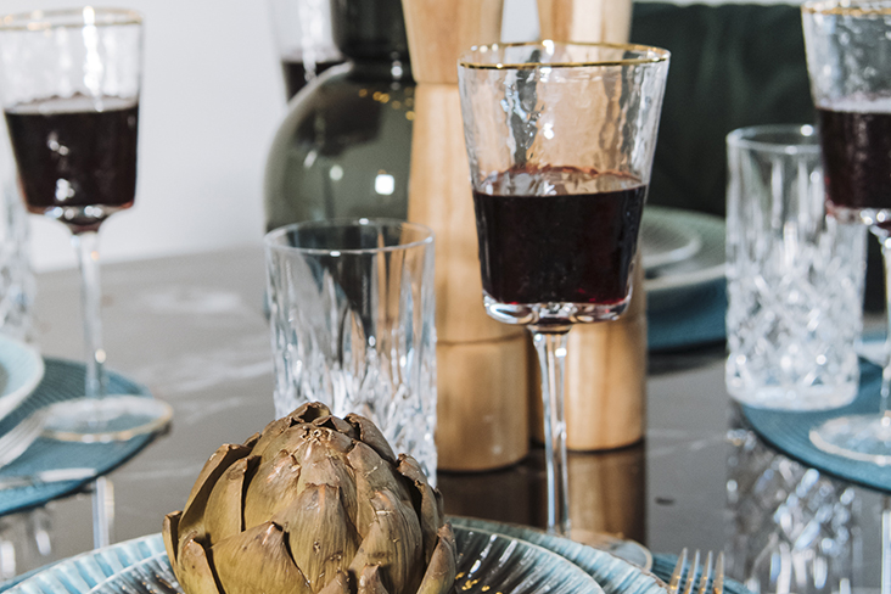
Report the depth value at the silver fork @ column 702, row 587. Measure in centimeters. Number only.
74.3
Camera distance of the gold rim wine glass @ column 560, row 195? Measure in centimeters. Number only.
77.3
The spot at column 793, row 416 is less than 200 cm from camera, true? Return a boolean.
True
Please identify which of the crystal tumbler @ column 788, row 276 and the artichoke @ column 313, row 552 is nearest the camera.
artichoke
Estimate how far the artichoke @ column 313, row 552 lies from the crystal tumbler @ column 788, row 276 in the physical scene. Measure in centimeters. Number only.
45.6
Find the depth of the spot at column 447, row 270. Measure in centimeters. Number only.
89.6
